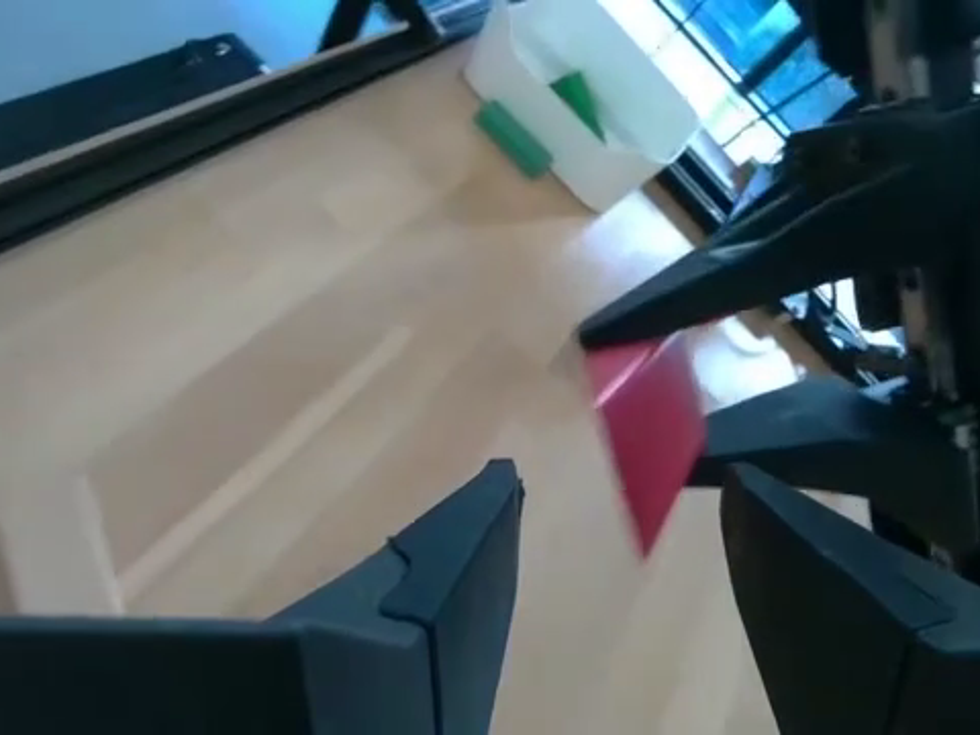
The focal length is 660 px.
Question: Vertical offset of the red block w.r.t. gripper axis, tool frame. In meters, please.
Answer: up 0.009 meters

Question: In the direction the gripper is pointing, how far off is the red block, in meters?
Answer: 0.031 meters

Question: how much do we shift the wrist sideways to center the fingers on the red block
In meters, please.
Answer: right 0.008 meters

